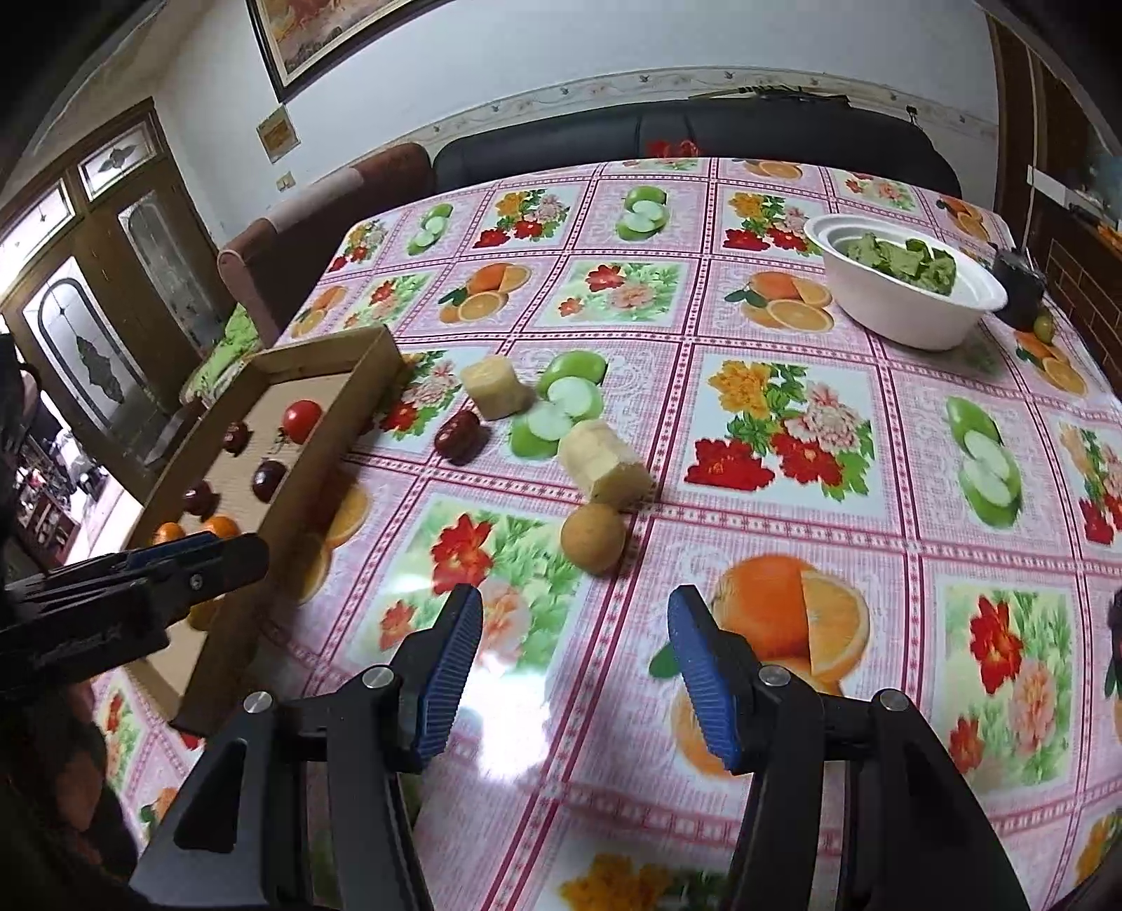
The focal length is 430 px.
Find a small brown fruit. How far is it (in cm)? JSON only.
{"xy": [593, 537], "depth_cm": 16.2}
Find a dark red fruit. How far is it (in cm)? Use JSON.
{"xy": [458, 435], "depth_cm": 22.4}
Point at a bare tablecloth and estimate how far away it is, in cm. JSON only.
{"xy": [772, 533], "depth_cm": 16.5}
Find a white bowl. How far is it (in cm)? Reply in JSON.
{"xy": [905, 309], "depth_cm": 17.6}
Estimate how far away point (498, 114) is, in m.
1.21
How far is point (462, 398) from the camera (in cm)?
26.6
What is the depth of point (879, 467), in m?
0.17
